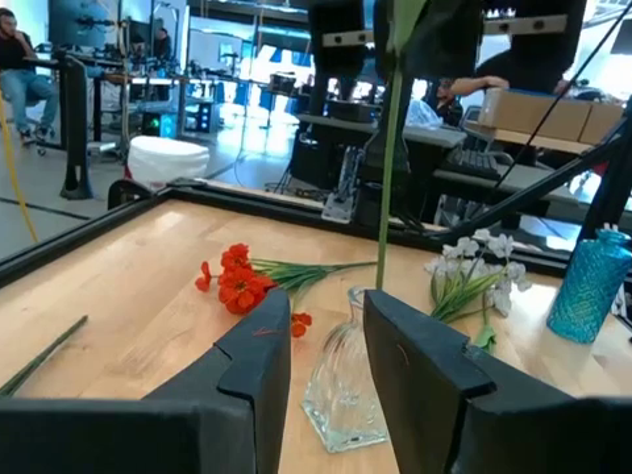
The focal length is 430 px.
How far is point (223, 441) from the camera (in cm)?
4.4
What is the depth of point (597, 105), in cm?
197.3
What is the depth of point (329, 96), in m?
1.33
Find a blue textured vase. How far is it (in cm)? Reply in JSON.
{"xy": [603, 258], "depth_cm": 48.9}
